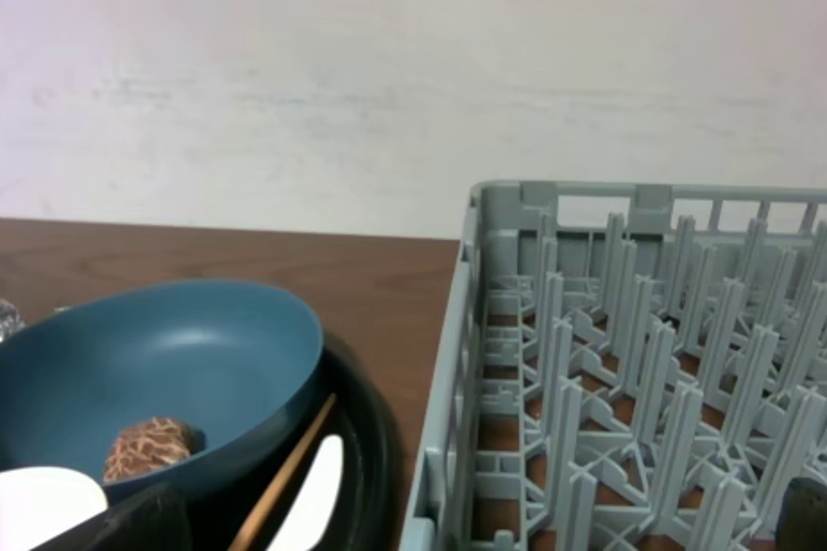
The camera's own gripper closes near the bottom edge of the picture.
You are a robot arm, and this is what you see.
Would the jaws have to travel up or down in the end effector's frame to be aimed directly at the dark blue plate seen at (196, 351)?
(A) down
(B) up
A
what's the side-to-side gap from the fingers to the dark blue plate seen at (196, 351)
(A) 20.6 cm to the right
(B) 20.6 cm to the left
B
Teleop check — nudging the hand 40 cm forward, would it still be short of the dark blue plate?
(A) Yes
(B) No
B
